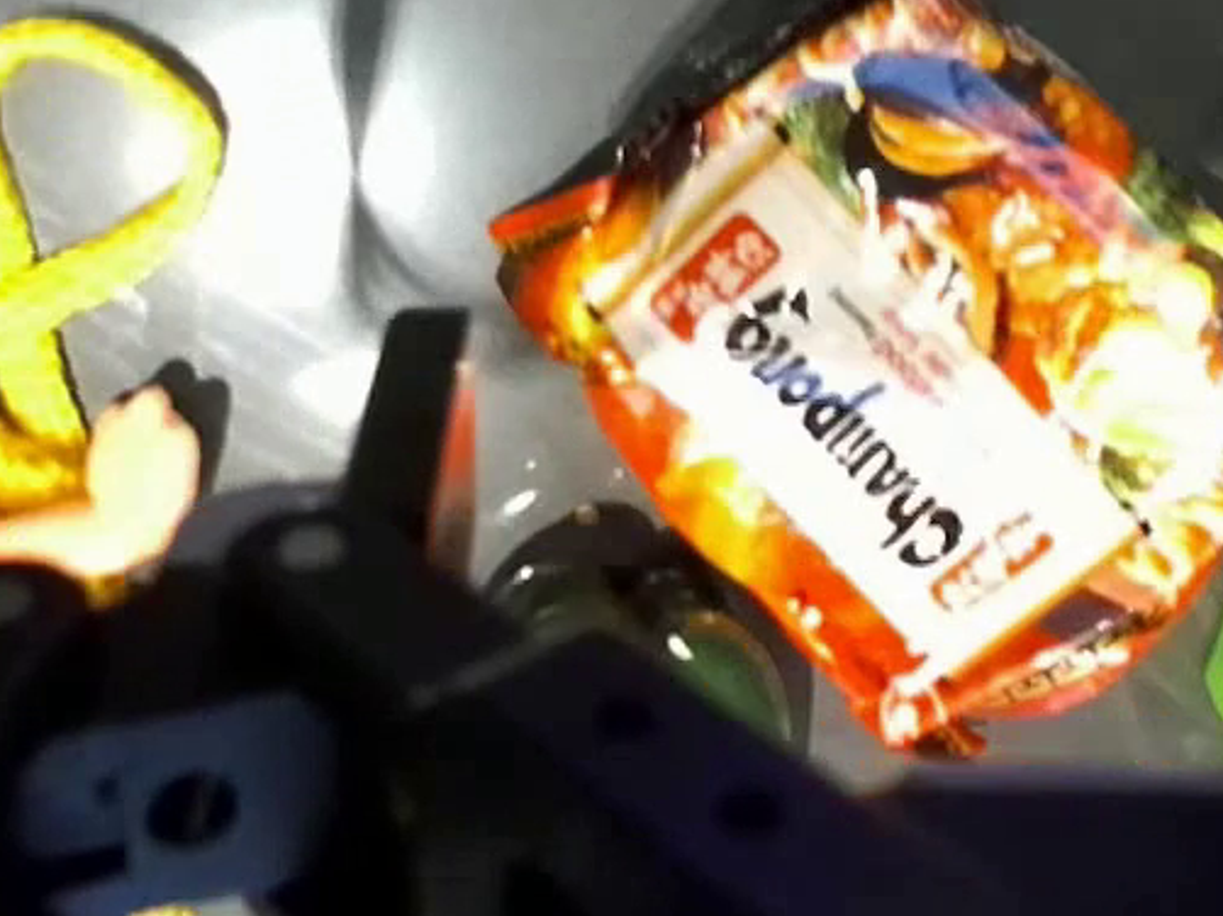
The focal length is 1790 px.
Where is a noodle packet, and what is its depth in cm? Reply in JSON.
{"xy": [961, 373], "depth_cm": 37.7}
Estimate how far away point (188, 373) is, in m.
0.41
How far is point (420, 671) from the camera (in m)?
0.10
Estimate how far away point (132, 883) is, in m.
0.11
